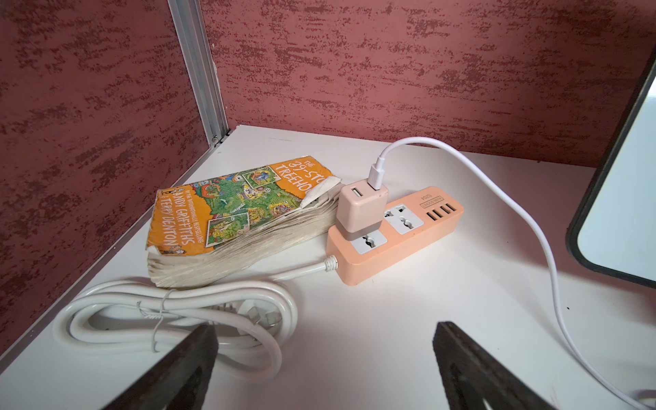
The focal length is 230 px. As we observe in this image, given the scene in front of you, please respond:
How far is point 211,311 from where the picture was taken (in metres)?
0.17

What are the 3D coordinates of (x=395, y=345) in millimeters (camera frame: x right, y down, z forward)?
(57, 108, 186)

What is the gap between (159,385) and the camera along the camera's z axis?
0.06 metres

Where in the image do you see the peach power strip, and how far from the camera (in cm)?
(397, 244), 22.2 cm

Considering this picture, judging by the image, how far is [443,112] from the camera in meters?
0.40

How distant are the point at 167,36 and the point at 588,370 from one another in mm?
592

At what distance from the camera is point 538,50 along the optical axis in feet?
1.08

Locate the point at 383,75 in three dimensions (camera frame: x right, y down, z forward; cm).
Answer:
(9.5, -19.9, 38.2)

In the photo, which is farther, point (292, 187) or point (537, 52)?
point (537, 52)

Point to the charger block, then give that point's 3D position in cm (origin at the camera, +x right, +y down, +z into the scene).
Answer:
(362, 209), at (3.2, 0.5, 19.7)

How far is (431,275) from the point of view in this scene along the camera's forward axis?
0.23 meters

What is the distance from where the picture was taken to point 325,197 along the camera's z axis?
244 millimetres

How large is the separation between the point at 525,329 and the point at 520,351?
0.02m

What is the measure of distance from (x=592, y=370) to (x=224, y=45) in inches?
22.68

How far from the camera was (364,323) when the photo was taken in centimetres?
19.7

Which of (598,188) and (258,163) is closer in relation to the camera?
(598,188)

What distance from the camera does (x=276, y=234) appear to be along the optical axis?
222 mm

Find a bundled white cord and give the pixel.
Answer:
(178, 312)

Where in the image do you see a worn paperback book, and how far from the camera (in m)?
(227, 209), 0.246 m

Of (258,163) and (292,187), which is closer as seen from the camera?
(292,187)

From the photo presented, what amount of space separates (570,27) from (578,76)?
0.229 ft
